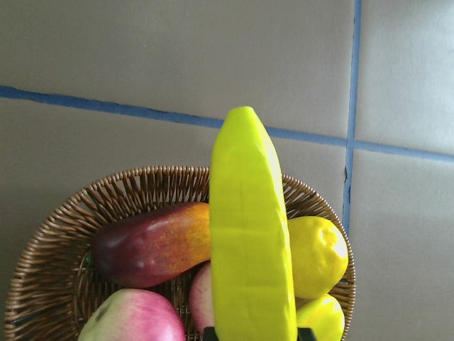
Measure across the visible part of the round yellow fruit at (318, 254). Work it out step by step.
Real span ≈ 6.9 cm
Edges: (315, 217), (323, 294)
Apparent span = √((323 − 315)² + (294 − 217)²) = 77 px
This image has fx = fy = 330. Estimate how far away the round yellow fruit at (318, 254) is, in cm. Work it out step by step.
Depth = focal length × real span / apparent span = 330 × 6.9 / 77 = 29.6 cm
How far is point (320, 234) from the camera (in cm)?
29.6
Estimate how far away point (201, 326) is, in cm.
27.1
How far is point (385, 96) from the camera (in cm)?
42.1
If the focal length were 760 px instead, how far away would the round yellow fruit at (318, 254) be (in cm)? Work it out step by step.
Depth = focal length × real span / apparent span = 760 × 6.9 / 77 = 68.1 cm
